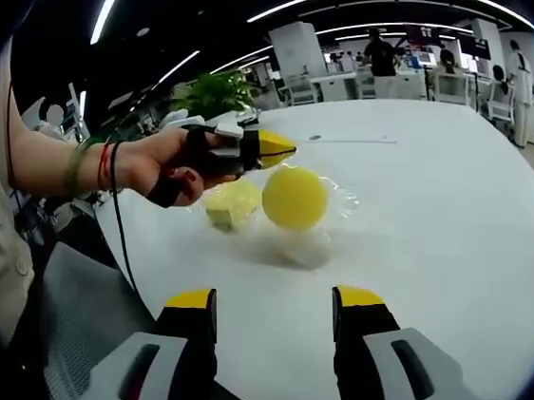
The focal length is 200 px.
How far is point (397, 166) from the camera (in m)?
0.348
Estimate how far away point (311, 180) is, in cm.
22.3
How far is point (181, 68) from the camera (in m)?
4.576
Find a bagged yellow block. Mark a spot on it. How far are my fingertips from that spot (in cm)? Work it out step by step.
Where the fingertips would meet: at (290, 283), depth ≈ 12.8 cm
Bagged yellow block: at (233, 200), depth ≈ 34.2 cm
Ahead = object depth - fingertip depth = 34.2 - 12.8 = 21.4 cm
Right of the fingertips ≈ -8.1 cm
Down from the fingertips ≈ -5.7 cm
Straight-line distance = √(ahead² + right² + down²) = √(21.4² + (-8.1)² + (-5.7)²) = 23.6 cm
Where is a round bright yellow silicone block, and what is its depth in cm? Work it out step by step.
Pixel: (295, 195)
Edges: (262, 198), (327, 198)
Apparent size = 327 - 262 = 65 px
Real size ≈ 7.5 cm
Distance from the camera = focal length × real size / apparent size = 200 × 7.5 / 65 = 23.1 cm
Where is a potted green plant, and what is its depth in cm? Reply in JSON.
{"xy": [217, 95], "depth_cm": 71.5}
